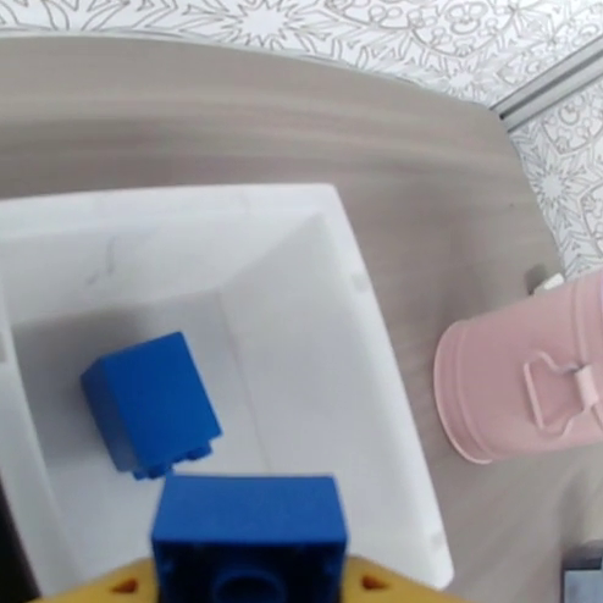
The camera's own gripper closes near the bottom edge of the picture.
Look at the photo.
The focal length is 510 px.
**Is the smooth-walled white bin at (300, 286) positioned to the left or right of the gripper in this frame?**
Easy: right.

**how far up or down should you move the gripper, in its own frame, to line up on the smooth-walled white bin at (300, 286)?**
Nudge it 19mm up.

